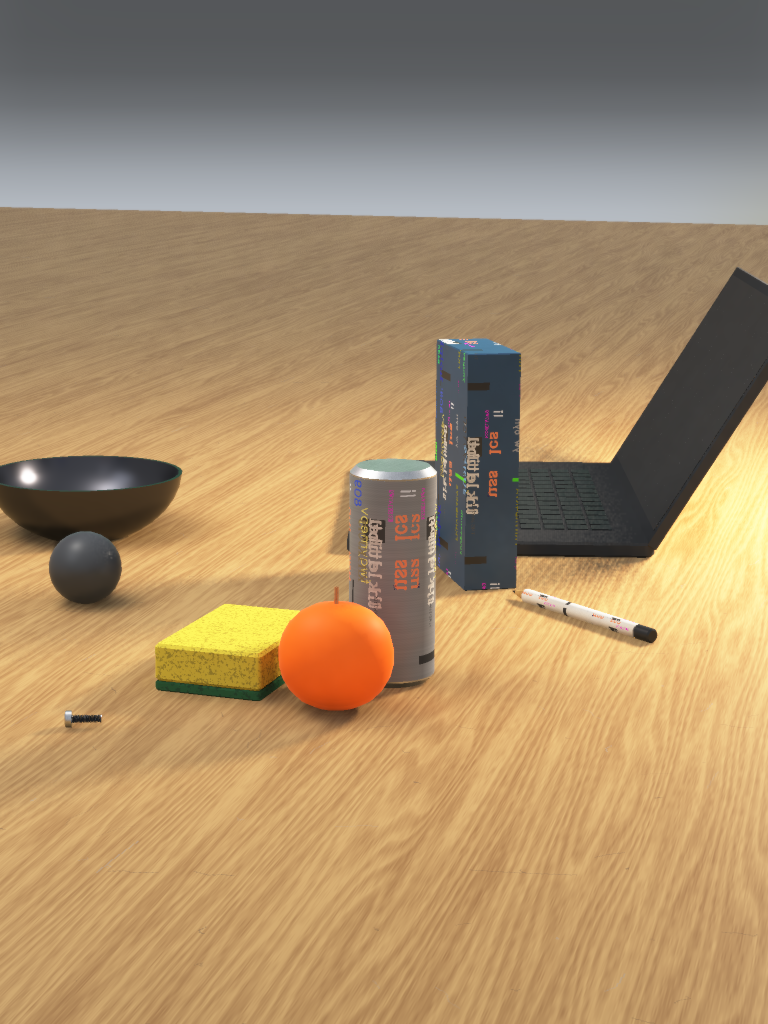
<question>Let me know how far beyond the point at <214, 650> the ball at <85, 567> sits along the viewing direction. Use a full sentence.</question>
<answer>Behind the point at <214, 650>, at a greater camera distance, sits the ball at <85, 567>, by 0.6 ft.</answer>
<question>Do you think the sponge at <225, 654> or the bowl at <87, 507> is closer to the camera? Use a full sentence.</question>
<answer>Between the sponge at <225, 654> and the bowl at <87, 507>, the one closer to the camera is the sponge.</answer>
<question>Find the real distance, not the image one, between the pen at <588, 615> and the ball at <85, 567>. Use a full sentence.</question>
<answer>The 3D distance between the pen at <588, 615> and the ball at <85, 567> comes to 1.1 ft.</answer>
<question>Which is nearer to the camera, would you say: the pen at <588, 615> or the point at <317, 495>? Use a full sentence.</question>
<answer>In this photo, of the pen at <588, 615> and the point at <317, 495>, the one closer to the camera is the pen at <588, 615>.</answer>
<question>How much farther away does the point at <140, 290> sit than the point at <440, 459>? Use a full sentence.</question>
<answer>With the point at <440, 459> set to zero depth, the point at <140, 290> sits at 7.0 ft.</answer>
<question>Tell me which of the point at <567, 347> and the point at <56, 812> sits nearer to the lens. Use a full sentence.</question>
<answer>In the comparison between the point at <567, 347> and the point at <56, 812>, the closer to the camera is the point at <56, 812>.</answer>
